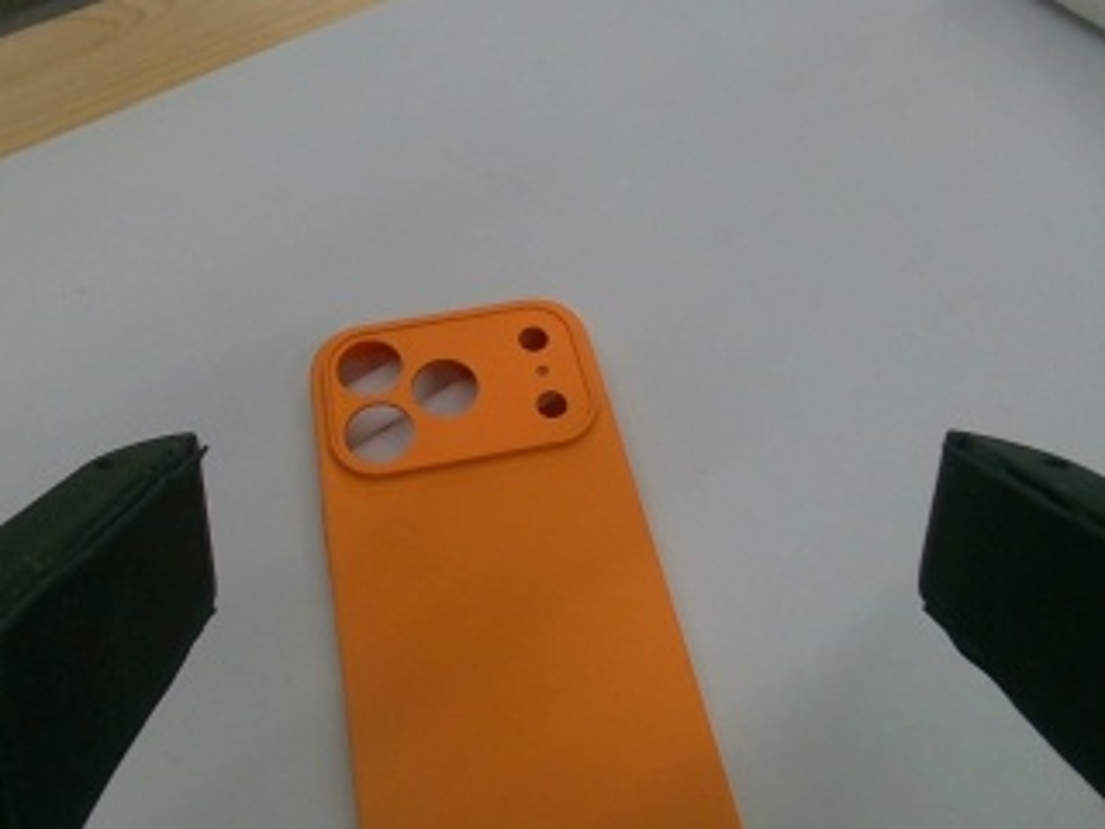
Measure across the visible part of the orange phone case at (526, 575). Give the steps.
Real span ≈ 7.5 cm
Endpoints: (336, 597), (659, 561)
Apparent span = √((659 − 336)² + (597 − 561)²) = 325 px
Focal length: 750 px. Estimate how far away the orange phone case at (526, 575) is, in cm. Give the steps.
Depth = focal length × real span / apparent span = 750 × 7.5 / 325 = 17.3 cm
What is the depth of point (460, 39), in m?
0.28
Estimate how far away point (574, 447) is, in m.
0.19
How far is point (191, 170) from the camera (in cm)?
24.8
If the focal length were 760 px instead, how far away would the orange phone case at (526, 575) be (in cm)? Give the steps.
Depth = focal length × real span / apparent span = 760 × 7.5 / 325 = 17.5 cm
